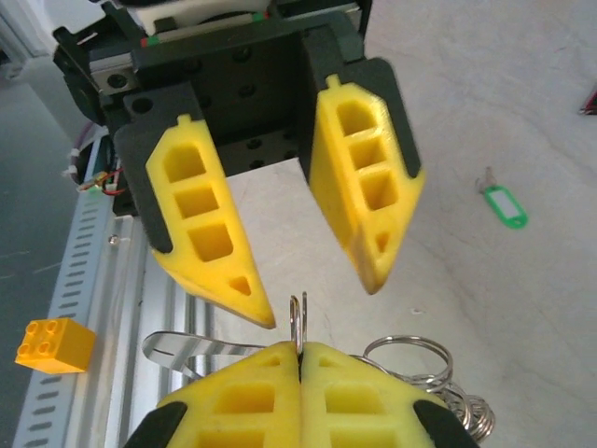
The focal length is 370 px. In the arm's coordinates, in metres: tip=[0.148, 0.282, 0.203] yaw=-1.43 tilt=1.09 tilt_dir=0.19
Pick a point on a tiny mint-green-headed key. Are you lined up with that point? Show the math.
Tiny mint-green-headed key: at (504, 205)
Going straight down, the gripper lands at: (323, 441)
Offset right in the image: about 0.173 m
Offset up in the image: about 0.183 m
Image right, in the arm's axes = (cos(yaw), sin(yaw)) = (cos(-1.43), sin(-1.43)) = (0.140, -0.990)
Image up, in the arm's axes = (-sin(yaw), cos(yaw)) = (0.990, 0.140)
Move = offset right * image right + offset up * image up = 0.173 * (0.140, -0.990) + 0.183 * (0.990, 0.140) = (0.205, -0.146) m
Target = tip + move = (0.148, 0.282) + (0.205, -0.146) = (0.353, 0.136) m
Length of the move = sqrt(0.205^2 + (-0.146)^2) = 0.252 m
Lined up (within 0.02 m)? 0.252 >= 0.02, so no
